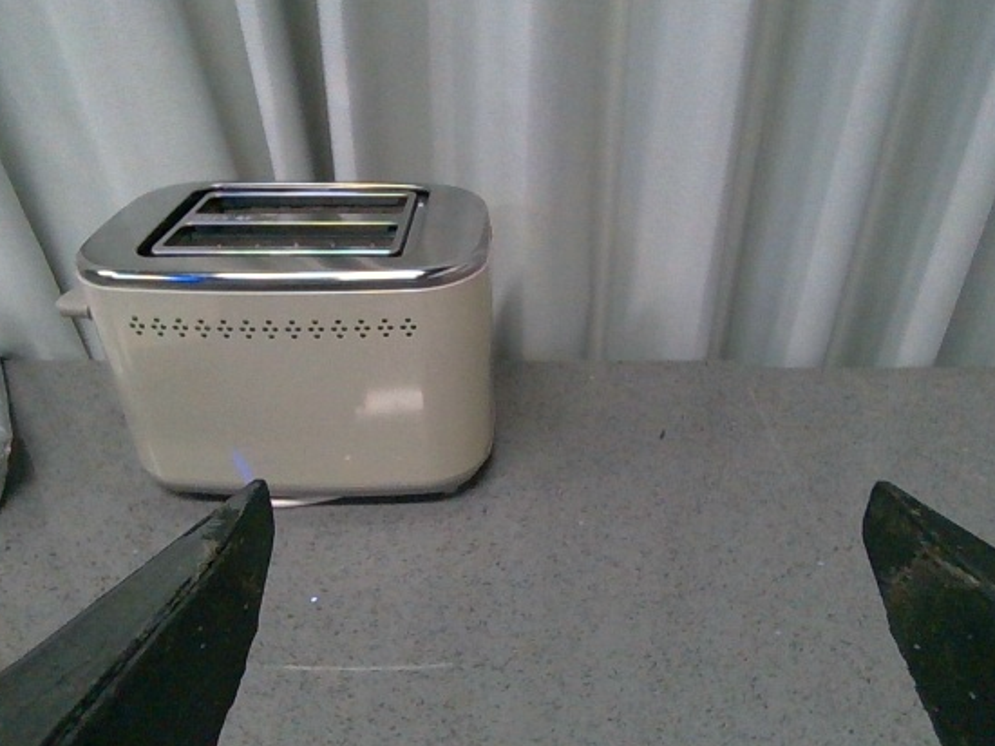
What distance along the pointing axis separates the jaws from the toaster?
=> about 11.4 inches
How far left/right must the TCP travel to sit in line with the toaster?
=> 5.0 inches to the left
